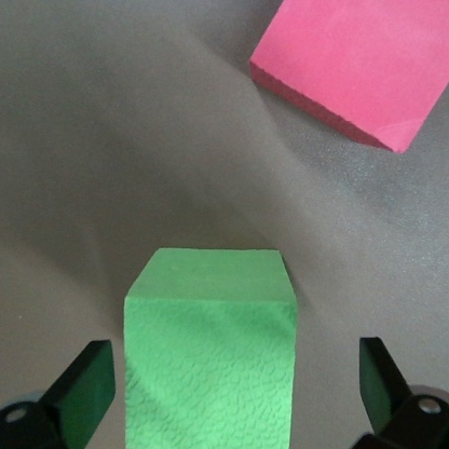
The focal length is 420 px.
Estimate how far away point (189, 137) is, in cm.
19.6
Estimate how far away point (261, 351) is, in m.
0.148
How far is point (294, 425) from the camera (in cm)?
21.8
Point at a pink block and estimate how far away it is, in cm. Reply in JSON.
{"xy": [373, 28], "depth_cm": 13.2}
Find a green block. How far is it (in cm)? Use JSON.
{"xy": [211, 313], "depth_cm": 14.6}
